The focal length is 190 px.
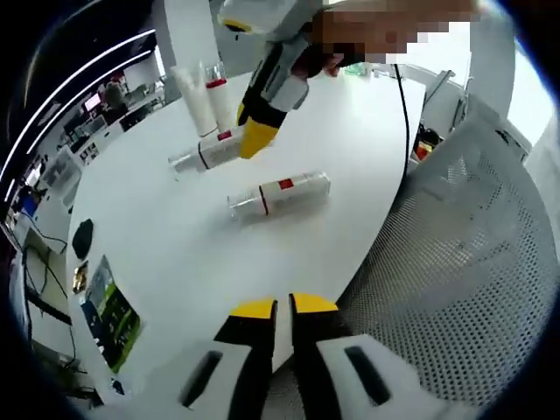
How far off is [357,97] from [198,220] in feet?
2.04

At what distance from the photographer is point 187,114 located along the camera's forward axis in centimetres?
55.9

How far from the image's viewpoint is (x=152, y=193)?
280 mm

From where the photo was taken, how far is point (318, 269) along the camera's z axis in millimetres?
177

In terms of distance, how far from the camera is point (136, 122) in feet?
5.42

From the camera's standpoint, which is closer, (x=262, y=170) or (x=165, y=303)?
(x=165, y=303)

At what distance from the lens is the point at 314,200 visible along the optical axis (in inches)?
9.24

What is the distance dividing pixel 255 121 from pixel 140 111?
2673 mm

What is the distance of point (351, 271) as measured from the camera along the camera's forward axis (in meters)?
0.17

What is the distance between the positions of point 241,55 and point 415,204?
3.47m

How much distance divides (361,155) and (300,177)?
0.14 metres

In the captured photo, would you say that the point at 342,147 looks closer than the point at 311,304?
No

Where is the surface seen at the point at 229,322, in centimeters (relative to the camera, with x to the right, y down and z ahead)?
(-2.7, 5.6, 7.7)

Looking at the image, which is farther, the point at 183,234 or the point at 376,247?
the point at 183,234

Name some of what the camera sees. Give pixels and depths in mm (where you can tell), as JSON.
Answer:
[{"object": "perforated grey chair", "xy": [455, 262]}, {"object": "table", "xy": [175, 254], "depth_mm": 200}]

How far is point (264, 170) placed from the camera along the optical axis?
28.3 cm

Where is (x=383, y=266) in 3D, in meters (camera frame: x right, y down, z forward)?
(0.107, 0.059, 0.169)

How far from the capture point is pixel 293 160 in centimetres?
29.2
